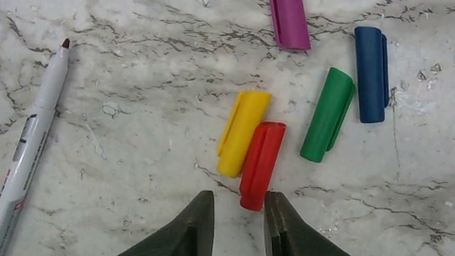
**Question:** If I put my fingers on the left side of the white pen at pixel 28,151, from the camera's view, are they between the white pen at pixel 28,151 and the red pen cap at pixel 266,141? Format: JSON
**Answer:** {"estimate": "no"}

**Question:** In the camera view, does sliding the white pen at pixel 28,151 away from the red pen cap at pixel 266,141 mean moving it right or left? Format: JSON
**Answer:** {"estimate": "left"}

